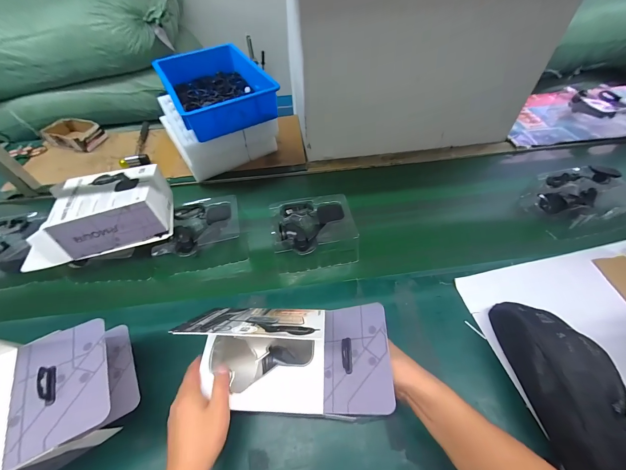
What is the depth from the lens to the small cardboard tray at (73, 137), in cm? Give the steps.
Opposite edges: (41, 129), (106, 139)
Actual size across the line of sight ≈ 23.9 cm
Size in pixels = √((106 - 41)² + (139 - 129)²) = 66 px
Focal length ≈ 270 px
Distance = focal length × actual size / size in pixels = 270 × 23.9 / 66 = 97.8 cm
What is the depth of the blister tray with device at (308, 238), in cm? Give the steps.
Opposite edges: (272, 240), (356, 226)
Actual size across the line of sight ≈ 20.5 cm
Size in pixels = √((356 - 272)² + (240 - 226)²) = 85 px
Distance = focal length × actual size / size in pixels = 270 × 20.5 / 85 = 65.1 cm
